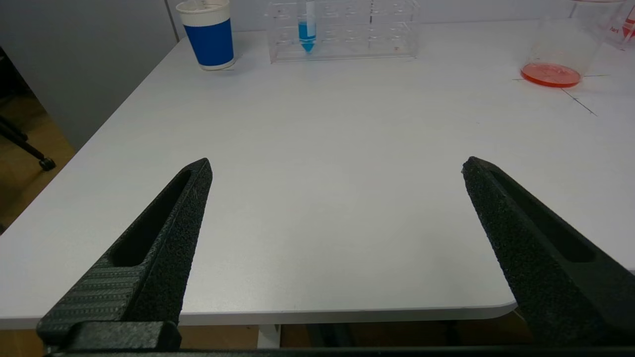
[INFO] camera depth of the spot at pixel (343, 224): 26.7 centimeters
[INFO] depth of the spot at pixel (44, 254): 26.4 centimeters
[INFO] the spot at pixel (348, 274) depth value: 23.3 centimeters
[INFO] depth of the spot at pixel (508, 189): 9.8 centimeters
[INFO] more distant: the spot at pixel (127, 253) or the spot at pixel (336, 241): the spot at pixel (336, 241)
[INFO] measured depth of the spot at pixel (118, 149): 37.0 centimeters
